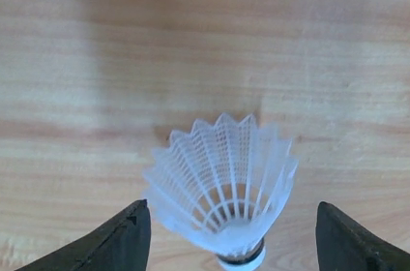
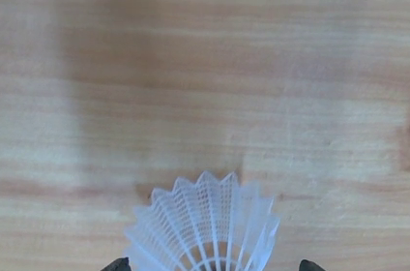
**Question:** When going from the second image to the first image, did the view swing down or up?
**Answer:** Down

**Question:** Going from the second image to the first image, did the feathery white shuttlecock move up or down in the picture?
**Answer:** Up

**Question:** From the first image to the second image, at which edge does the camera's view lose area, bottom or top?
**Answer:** Bottom

